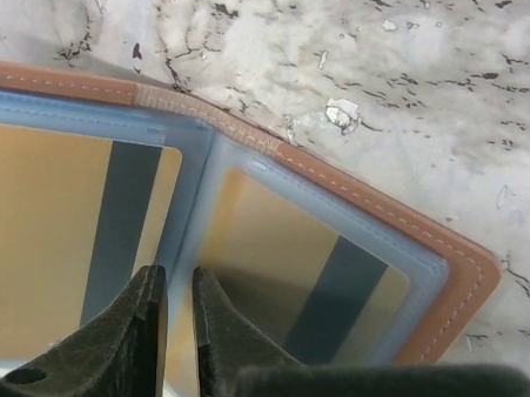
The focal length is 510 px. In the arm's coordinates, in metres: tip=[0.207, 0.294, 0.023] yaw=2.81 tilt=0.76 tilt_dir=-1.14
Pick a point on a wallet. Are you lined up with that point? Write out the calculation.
Wallet: at (71, 179)
Going straight down, the gripper lands at: (201, 264)
Error right in the image ≈ -0.020 m
Error up in the image ≈ 0.031 m
Image right, in the arm's axes = (cos(yaw), sin(yaw)) = (cos(2.81), sin(2.81)) = (-0.946, 0.326)
Image up, in the arm's axes = (-sin(yaw), cos(yaw)) = (-0.326, -0.946)
Move = error right × image right + error up × image up = -0.020 × (-0.946, 0.326) + 0.031 × (-0.326, -0.946) = (0.009, -0.036) m
Goal = tip + move = (0.207, 0.294) + (0.009, -0.036) = (0.216, 0.258) m
Length of the move = √(0.009² + (-0.036)²) = 0.037 m
Lined up (within 0.02 m)? 0.037 ≥ 0.02, so no
